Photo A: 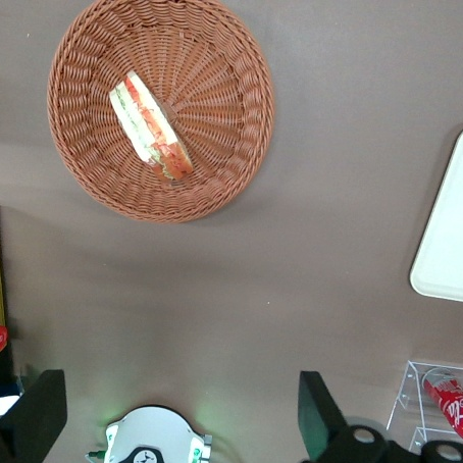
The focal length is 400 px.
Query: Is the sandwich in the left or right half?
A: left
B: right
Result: A
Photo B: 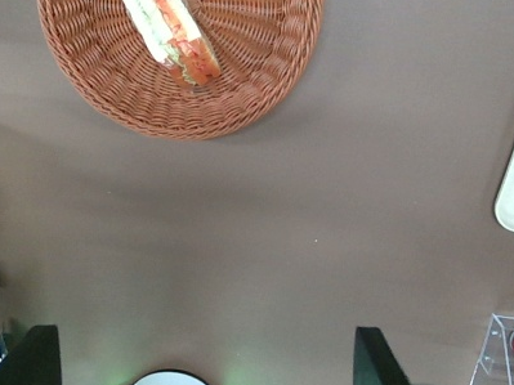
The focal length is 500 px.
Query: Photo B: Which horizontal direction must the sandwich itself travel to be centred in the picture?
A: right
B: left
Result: A
